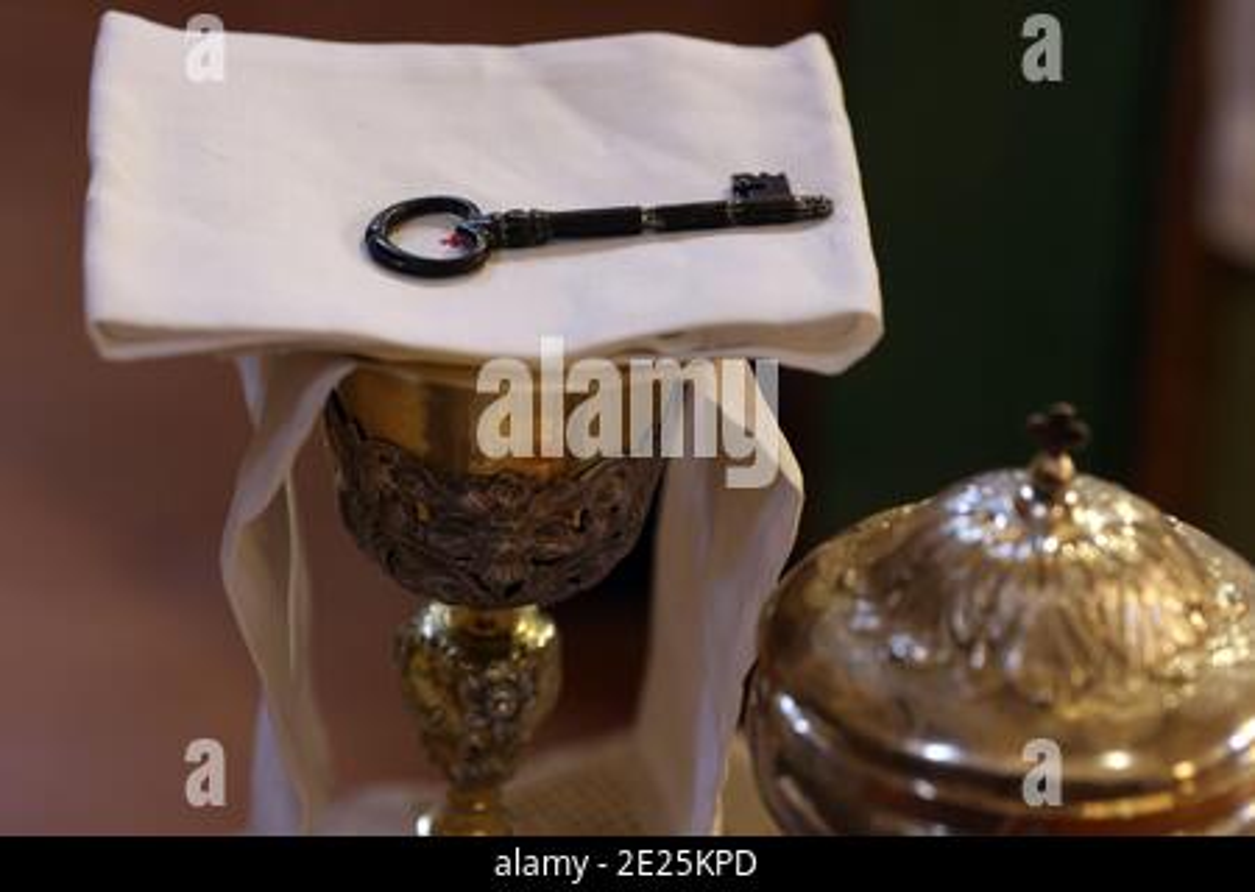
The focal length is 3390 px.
Can the hand, opened 3 centimeters, get around the chalice stem at (478, 703)? Reply YES or NO. NO.
